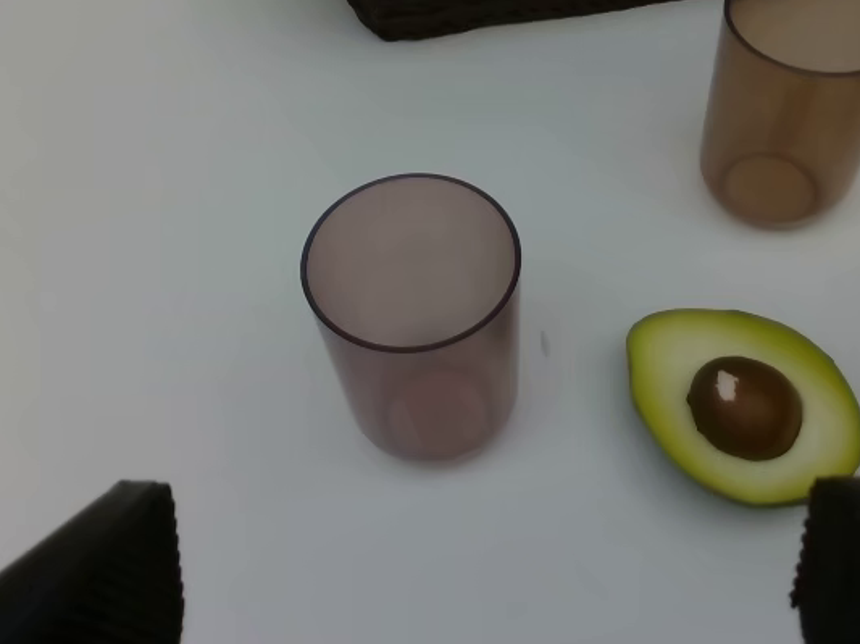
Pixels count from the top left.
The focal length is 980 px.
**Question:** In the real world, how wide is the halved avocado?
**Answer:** 8 cm.

